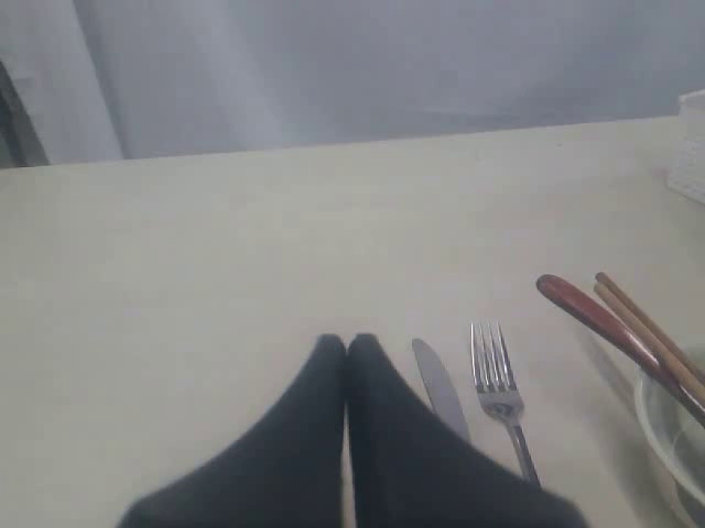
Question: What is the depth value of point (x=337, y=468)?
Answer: Estimated at 6.4cm.

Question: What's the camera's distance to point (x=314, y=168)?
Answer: Its depth is about 64.5cm.

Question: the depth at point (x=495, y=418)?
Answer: That's 32.7cm.

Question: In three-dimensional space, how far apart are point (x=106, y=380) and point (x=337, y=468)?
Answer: Approximately 35.4cm.

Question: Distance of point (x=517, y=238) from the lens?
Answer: 49.9cm from the camera.

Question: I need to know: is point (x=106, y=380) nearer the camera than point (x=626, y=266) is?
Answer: Yes.

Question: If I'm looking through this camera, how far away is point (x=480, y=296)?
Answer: Somewhere near 42.9cm.

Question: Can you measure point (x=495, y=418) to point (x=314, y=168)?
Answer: Close to 39.3cm.

